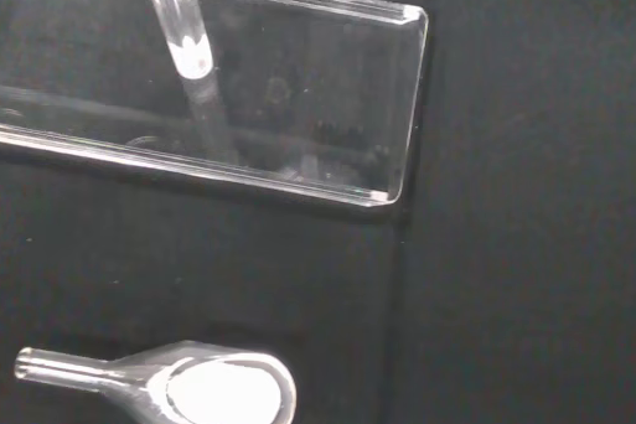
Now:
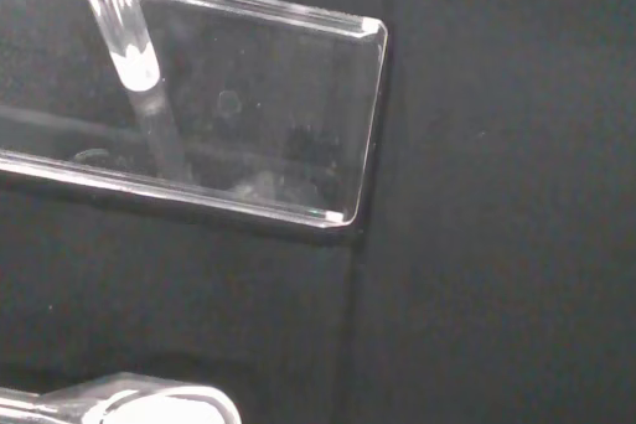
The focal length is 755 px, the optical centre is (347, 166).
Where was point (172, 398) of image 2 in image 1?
[230, 365]
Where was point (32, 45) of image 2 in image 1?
[94, 37]
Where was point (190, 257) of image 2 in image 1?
[243, 235]
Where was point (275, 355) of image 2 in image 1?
[325, 327]
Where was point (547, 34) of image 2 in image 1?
[585, 18]
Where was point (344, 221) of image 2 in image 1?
[388, 200]
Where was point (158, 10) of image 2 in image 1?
[212, 2]
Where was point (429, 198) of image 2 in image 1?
[470, 179]
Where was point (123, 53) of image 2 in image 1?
[180, 44]
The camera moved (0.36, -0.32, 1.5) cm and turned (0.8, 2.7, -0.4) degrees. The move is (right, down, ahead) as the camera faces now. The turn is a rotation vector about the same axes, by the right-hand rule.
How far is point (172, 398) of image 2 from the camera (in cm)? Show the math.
Match in image 1: (230, 365)
Lens distortion: small
Corrected for the turn = (230, 365) rotated by (-0.8, -2.7, 0.4) degrees = (191, 377)
Parallax in y = 377 − 398 = -21 px
Pixels from centre = 377 − 166 = 211 px
Depth = (focal length × move down − pixels from centre × move ahead) ÷ parallax = (755 × (-0.32) − 211 × 1.5) ÷ (-21) = (-241.6 − 316.5) ÷ (-21) = -558.1 ÷ (-21) = 26.6 cm
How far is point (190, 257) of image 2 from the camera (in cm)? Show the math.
Match in image 1: (243, 235)
Lens distortion: small
Corrected for the turn = (243, 235) rotated by (-0.8, -2.7, 0.4) degrees = (206, 245)
Parallax in x = 206 − 190 = 16 px
Pixels from centre = 206 − 347 = -141 px
Depth = (focal length × move right − pixels from centre × move ahead) ÷ parallax = (755 × 0.36 − (-141) × 1.5) ÷ 16 = (271.8 − (-211.5)) ÷ 16 = 483.3 ÷ 16 = 30.2 cm
